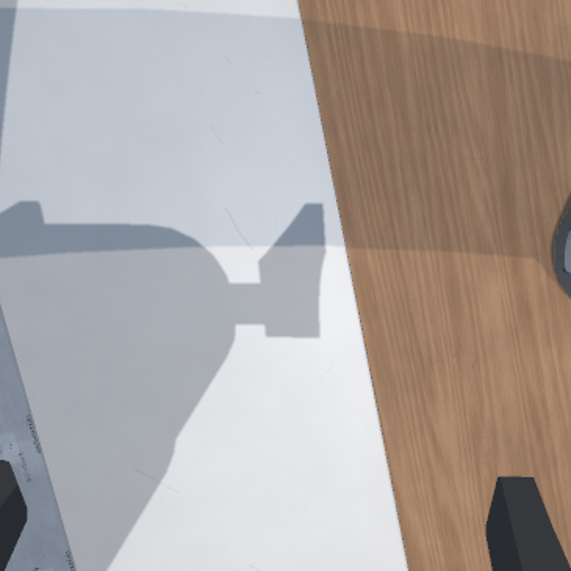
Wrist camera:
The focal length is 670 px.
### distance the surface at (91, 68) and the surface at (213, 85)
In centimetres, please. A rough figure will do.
Approximately 5 centimeters.

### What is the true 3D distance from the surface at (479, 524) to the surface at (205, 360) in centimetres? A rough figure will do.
Approximately 16 centimeters.

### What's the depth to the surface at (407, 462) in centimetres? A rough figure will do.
33 centimeters, roughly.

